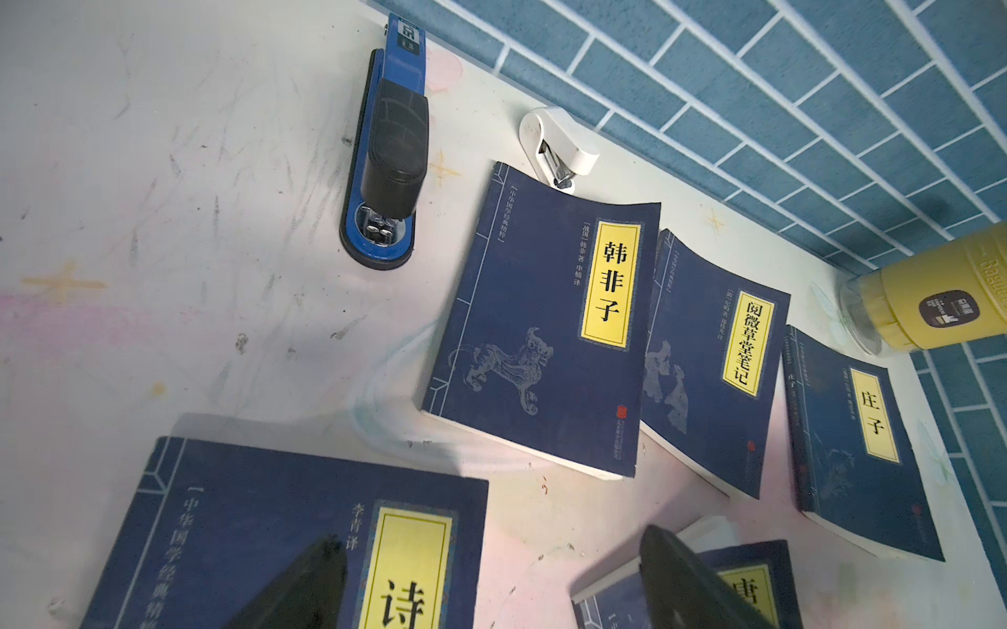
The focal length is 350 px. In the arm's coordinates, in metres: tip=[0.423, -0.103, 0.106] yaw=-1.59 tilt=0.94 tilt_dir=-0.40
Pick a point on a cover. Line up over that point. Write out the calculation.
Cover: pixel (536, 378)
Spot straight below the gripper: (434, 521)
Error right in the image ~ 0.071 m
Error up in the image ~ 0.067 m
Image right, in the arm's axes = (cos(yaw), sin(yaw)) = (cos(-1.59), sin(-1.59)) = (-0.019, -1.000)
Image up, in the arm's axes = (-sin(yaw), cos(yaw)) = (1.000, -0.019)
Move = error right * image right + error up * image up = 0.071 * (-0.019, -1.000) + 0.067 * (1.000, -0.019) = (0.066, -0.072) m
New position = tip + move = (0.423, -0.103) + (0.066, -0.072) = (0.489, -0.175) m
Length of the move = sqrt(0.066**2 + (-0.072)**2) = 0.098 m
Lined up to begin with (within 0.02 m)? 0.098 >= 0.02, so no
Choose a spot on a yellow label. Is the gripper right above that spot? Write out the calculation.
Yellow label: pixel (753, 315)
Spot straight below the gripper: (434, 521)
Error right in the image ~ 0.287 m
Error up in the image ~ 0.142 m
Image right, in the arm's axes = (cos(yaw), sin(yaw)) = (cos(-1.59), sin(-1.59)) = (-0.019, -1.000)
Image up, in the arm's axes = (-sin(yaw), cos(yaw)) = (1.000, -0.019)
Move = error right * image right + error up * image up = 0.287 * (-0.019, -1.000) + 0.142 * (1.000, -0.019) = (0.137, -0.290) m
New position = tip + move = (0.423, -0.103) + (0.137, -0.290) = (0.560, -0.393) m
Length of the move = sqrt(0.137**2 + (-0.290)**2) = 0.321 m
Lined up (within 0.02 m)? 0.321 >= 0.02, so no
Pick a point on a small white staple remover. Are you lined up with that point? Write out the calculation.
Small white staple remover: pixel (557, 142)
Spot straight below the gripper: (434, 521)
Error right in the image ~ 0.084 m
Error up in the image ~ 0.233 m
Image right, in the arm's axes = (cos(yaw), sin(yaw)) = (cos(-1.59), sin(-1.59)) = (-0.019, -1.000)
Image up, in the arm's axes = (-sin(yaw), cos(yaw)) = (1.000, -0.019)
Move = error right * image right + error up * image up = 0.084 * (-0.019, -1.000) + 0.233 * (1.000, -0.019) = (0.231, -0.088) m
New position = tip + move = (0.423, -0.103) + (0.231, -0.088) = (0.654, -0.191) m
Length of the move = sqrt(0.231**2 + (-0.088)**2) = 0.247 m
Lined up (within 0.02 m)? 0.247 >= 0.02, so no
